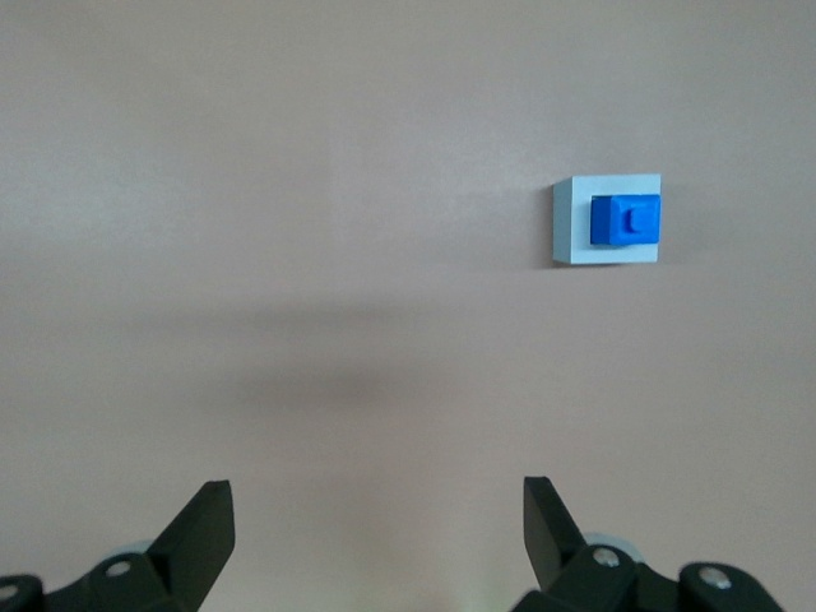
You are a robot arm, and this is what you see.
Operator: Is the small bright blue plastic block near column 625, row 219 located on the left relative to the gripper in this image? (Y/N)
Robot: N.
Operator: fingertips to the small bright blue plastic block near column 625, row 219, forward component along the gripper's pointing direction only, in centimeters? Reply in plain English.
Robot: Along the tool axis, the small bright blue plastic block near column 625, row 219 sits beyond the tool tip by 31.4 cm.
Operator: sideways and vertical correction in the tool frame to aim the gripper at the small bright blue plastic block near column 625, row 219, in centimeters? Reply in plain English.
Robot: To line the gripper up with the small bright blue plastic block near column 625, row 219 in its own frame, it should move 20.4 cm right and 9.5 cm up.
